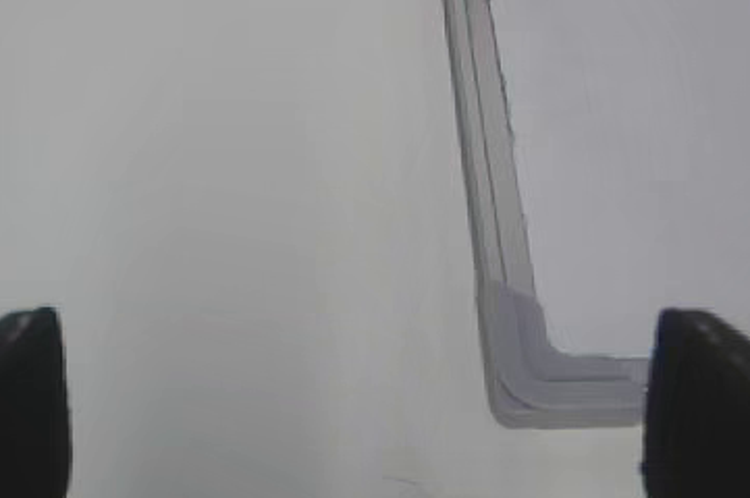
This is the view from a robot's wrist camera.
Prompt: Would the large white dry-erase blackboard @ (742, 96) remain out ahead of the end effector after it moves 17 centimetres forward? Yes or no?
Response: Yes.

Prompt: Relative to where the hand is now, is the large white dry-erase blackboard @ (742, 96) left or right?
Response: right

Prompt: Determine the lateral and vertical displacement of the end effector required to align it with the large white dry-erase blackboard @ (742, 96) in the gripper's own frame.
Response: 16.9 centimetres right, 6.7 centimetres down.

